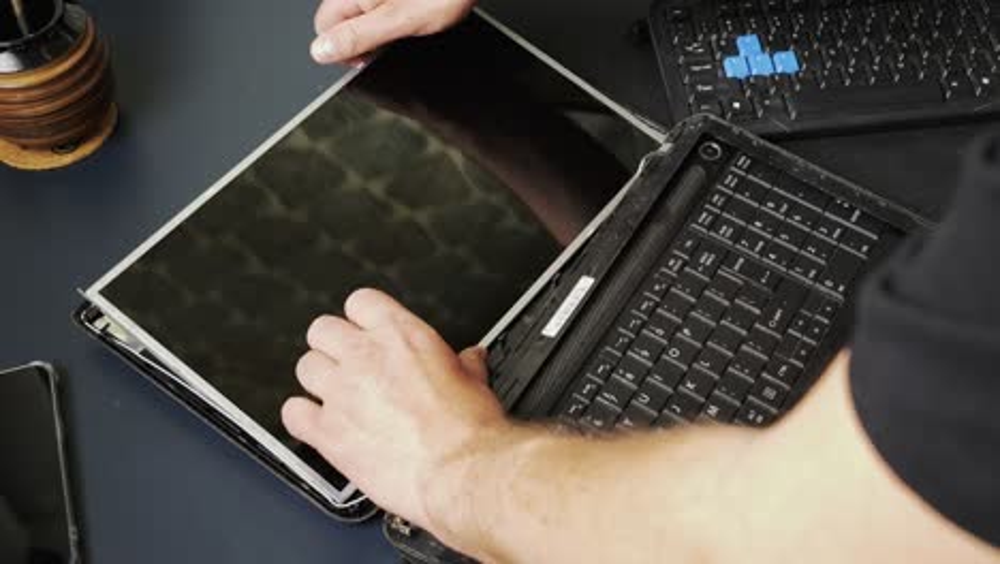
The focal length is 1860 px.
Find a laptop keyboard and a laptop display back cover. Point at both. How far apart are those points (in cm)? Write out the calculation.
Laptop keyboard: at (727, 308), depth ≈ 127.7 cm
Laptop display back cover: at (411, 240), depth ≈ 134.6 cm
Difference in the image plane ≈ 22.5 cm
Depth difference = 134.6 - 127.7 = 6.9 cm
Total distance = sqrt(difference in the image plane^2 + depth difference^2) = sqrt(22.5^2 + 6.9^2) = 23.5 cm
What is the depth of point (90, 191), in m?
1.400
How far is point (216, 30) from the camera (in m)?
1.509
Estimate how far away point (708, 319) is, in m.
1.274
